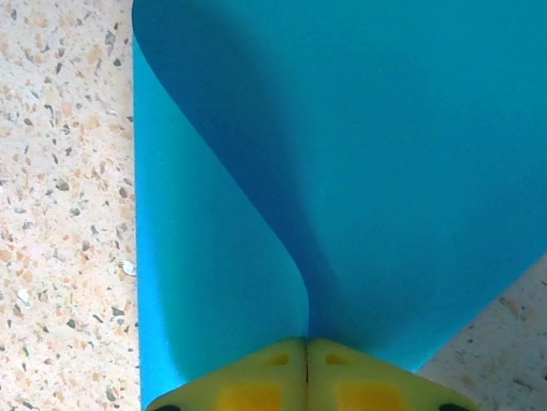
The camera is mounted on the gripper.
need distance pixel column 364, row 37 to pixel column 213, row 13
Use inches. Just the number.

1.4

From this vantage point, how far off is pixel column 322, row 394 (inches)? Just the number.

2.6

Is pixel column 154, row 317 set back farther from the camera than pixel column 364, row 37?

yes

